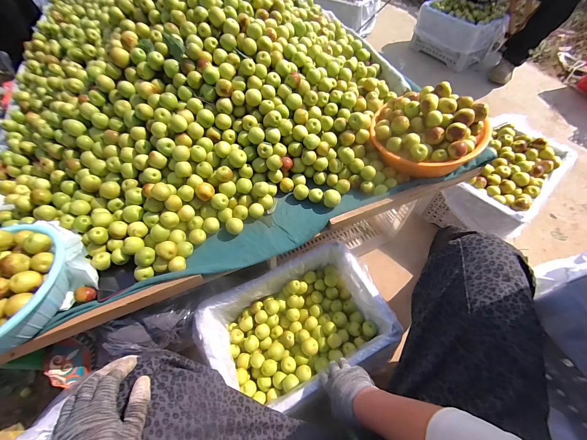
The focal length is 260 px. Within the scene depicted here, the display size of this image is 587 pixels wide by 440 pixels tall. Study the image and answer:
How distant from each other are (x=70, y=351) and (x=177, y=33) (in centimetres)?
80.3

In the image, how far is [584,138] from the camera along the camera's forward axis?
52.65 inches

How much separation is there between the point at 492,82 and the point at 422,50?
1.702 ft

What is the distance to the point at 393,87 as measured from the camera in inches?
32.85

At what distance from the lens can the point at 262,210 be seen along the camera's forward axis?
0.624m

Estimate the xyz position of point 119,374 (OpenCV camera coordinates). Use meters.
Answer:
(-0.219, 0.194, 0.330)

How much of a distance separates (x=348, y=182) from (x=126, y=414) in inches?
22.65

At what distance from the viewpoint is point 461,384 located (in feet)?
1.313

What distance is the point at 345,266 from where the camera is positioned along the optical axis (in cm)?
72.1

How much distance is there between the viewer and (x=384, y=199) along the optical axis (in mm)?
626

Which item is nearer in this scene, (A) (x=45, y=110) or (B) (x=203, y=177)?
(B) (x=203, y=177)

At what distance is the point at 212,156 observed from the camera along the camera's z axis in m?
0.615

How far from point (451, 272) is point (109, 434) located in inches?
21.67

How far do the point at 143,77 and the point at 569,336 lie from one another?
1005mm

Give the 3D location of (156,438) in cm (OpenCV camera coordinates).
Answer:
(-16.3, 26.0, 31.1)

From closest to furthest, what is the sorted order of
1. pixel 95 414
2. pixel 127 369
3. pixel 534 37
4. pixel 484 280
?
pixel 95 414 → pixel 127 369 → pixel 484 280 → pixel 534 37

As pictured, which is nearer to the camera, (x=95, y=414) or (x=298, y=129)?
(x=95, y=414)

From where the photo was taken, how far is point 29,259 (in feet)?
1.559

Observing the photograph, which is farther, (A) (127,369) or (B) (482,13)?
(B) (482,13)

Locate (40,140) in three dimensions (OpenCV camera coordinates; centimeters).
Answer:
(-66.3, -20.9, 68.6)

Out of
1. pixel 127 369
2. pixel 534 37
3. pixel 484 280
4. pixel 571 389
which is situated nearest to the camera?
pixel 127 369

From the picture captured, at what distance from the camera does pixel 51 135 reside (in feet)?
2.139

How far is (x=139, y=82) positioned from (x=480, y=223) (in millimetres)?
1065
